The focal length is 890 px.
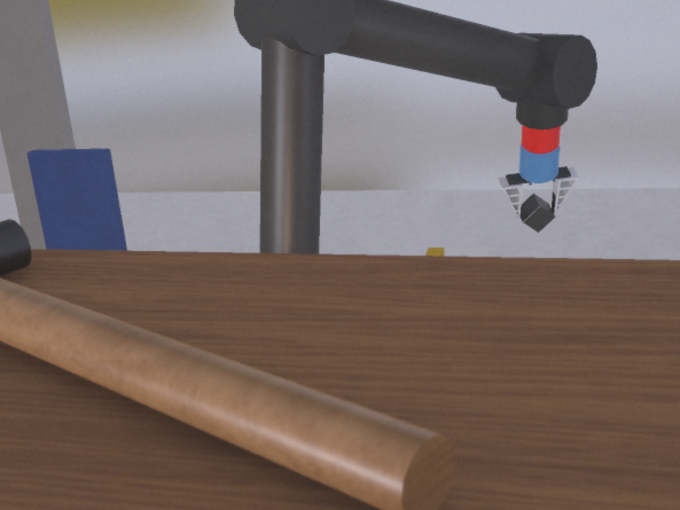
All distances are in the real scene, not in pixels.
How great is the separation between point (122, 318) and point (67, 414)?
87 millimetres

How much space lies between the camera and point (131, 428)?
0.305 m

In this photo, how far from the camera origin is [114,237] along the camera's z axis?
8.033 feet

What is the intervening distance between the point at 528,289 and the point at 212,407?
175 mm

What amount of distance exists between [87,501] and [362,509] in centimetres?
8.4

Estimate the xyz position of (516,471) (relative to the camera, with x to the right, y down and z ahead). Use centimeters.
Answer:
(5.3, 6.5, 26.3)

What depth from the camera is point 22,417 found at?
0.318m

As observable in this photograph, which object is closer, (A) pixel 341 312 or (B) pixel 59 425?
(B) pixel 59 425

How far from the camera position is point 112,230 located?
96.14 inches

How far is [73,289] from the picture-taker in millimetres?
441

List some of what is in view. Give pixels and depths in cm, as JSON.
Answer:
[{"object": "cube", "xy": [536, 213], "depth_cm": 130.4}, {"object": "hammer", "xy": [177, 375], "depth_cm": 29.2}]

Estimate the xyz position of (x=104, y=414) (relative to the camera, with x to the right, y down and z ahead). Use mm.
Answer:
(-84, 57, 316)

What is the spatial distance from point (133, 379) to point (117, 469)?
0.035m

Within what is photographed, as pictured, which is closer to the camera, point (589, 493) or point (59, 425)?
point (589, 493)

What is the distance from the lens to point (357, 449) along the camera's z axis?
0.792 feet

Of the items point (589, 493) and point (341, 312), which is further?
point (341, 312)

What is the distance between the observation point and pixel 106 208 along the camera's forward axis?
242.3 cm

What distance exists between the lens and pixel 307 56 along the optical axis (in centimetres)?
96.1
